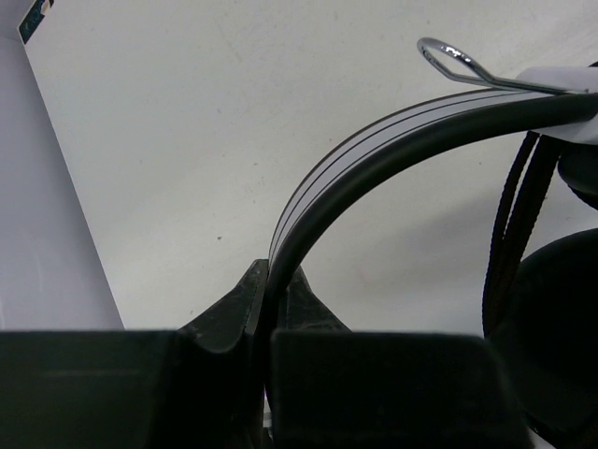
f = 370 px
greater camera distance (the spot at pixel x=223, y=185, the spot at pixel x=59, y=35): the spot at pixel x=59, y=35
the spot at pixel x=193, y=130 depth from viewpoint: 46.1 cm
viewer distance to the spot at pixel x=234, y=177: 43.9 cm
